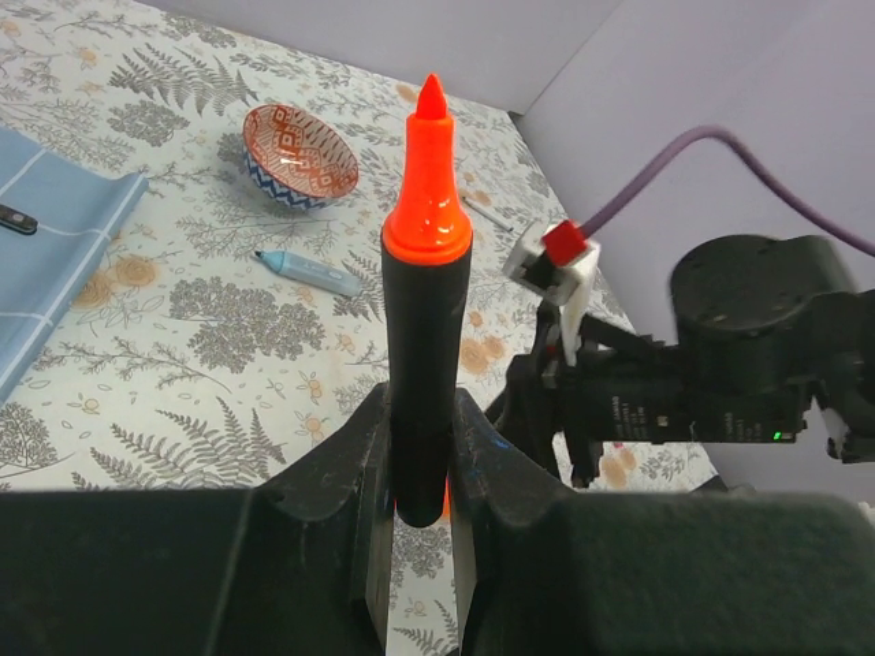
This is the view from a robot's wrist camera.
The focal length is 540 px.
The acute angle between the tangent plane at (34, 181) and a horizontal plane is 0°.
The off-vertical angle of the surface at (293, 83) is 90°.
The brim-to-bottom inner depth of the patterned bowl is 1.7 inches.
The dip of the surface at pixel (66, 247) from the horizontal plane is 31°.
